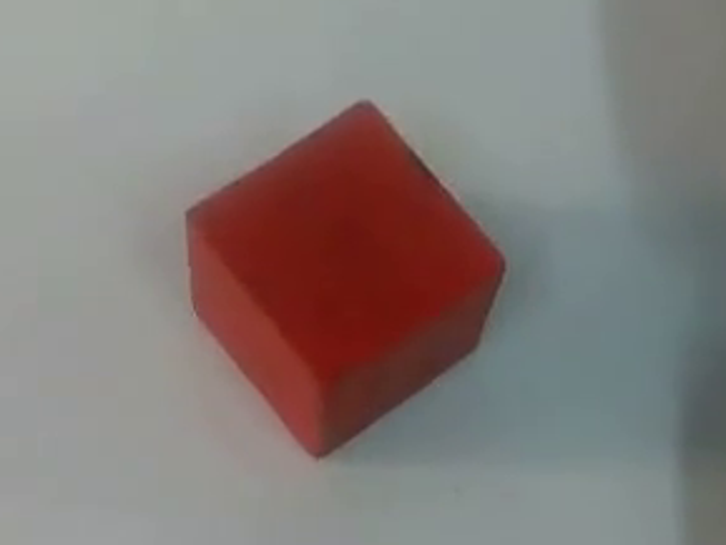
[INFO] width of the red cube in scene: 6.2 cm
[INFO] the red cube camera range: 31.7 cm
